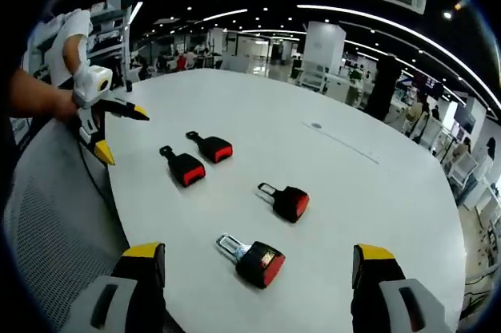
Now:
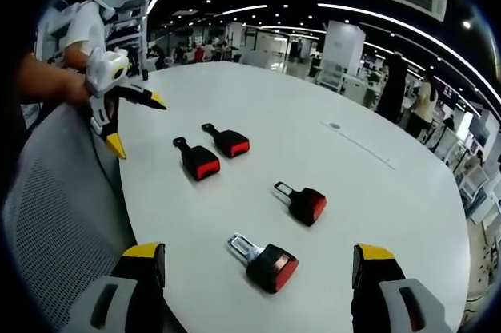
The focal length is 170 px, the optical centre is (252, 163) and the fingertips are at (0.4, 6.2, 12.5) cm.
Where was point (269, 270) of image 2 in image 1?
[257, 266]
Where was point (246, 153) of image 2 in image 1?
[229, 158]
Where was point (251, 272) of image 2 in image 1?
[241, 269]
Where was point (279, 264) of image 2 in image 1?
[266, 260]
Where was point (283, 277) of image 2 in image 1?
[271, 272]
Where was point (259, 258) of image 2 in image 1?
[247, 255]
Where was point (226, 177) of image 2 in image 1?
[211, 182]
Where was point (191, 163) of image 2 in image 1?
[178, 170]
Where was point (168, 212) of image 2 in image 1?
[157, 217]
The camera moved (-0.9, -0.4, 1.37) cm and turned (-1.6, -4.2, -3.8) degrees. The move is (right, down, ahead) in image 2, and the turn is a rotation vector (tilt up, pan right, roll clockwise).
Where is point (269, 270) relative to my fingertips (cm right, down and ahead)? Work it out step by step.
In image 1: (257, 266)
Lens distortion: too large to triangulate
Depth: about 16.4 cm
Right of the camera: about 1.9 cm
Down from the camera: about 12.1 cm
Offset = (right, down, depth) - fingertips = (1.9, 12.1, 16.4) - (0.4, 6.2, 12.5) = (1.5, 5.9, 3.9) cm
Between the fingers? no
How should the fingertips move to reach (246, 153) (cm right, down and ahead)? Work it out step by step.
In image 1: (229, 158)
Lens distortion: small
Corrected for the turn = (229, 158) rotated by (1.6, 4.2, 3.8) degrees = (242, 152)
Disparity in x = 242 - 246 = -4 px, too small to triangulate
Depth: about 37.3 cm
Right of the camera = (x - centre x) * depth / focal length = (246 - 252) * 37.3 / 170 = -1.3 cm
Down from the camera = (y - centre y) * depth / focal length = (153 - 163) * 37.3 / 170 = -2.2 cm
Offset = (right, down, depth) - fingertips = (-1.3, -2.2, 37.3) - (0.4, 6.2, 12.5) = (-1.7, -8.4, 24.8) cm
Between the fingers? no
